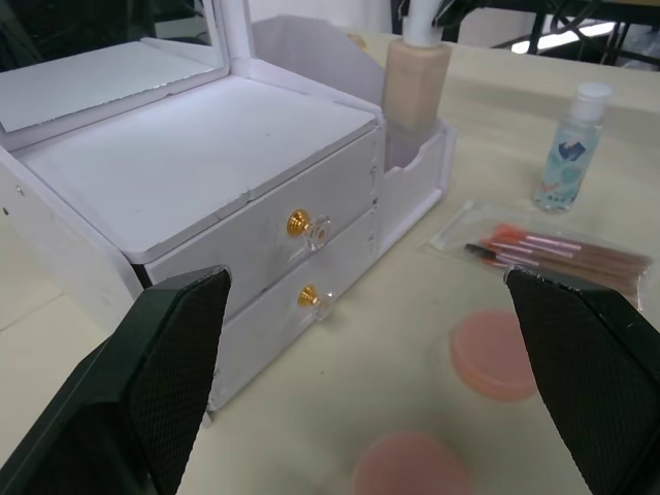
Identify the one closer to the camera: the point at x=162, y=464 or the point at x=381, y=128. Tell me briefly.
It looks like the point at x=162, y=464 is nearer.
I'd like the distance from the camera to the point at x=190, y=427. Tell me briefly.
Roughly 0.074 meters.
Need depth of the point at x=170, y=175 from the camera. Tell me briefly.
Roughly 0.187 meters.
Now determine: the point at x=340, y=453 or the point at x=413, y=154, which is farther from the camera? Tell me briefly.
That's the point at x=413, y=154.
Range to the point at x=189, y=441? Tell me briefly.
Estimated at 0.074 meters.
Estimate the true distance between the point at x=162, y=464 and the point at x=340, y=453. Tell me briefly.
approx 0.157 meters
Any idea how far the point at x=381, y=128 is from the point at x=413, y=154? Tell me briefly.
Just about 0.098 meters.
